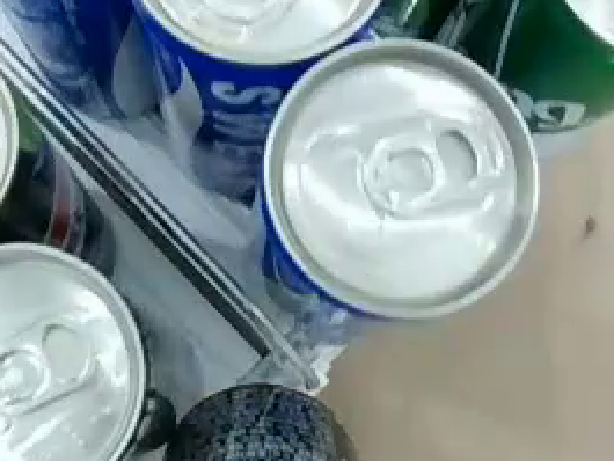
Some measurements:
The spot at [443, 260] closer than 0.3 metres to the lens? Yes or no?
Yes.

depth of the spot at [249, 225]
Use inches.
11.1 inches.

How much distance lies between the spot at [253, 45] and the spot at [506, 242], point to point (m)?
0.060 metres.

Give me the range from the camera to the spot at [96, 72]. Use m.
0.236 metres.

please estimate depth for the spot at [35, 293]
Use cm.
14.8 centimetres.

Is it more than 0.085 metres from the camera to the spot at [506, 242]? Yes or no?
Yes.

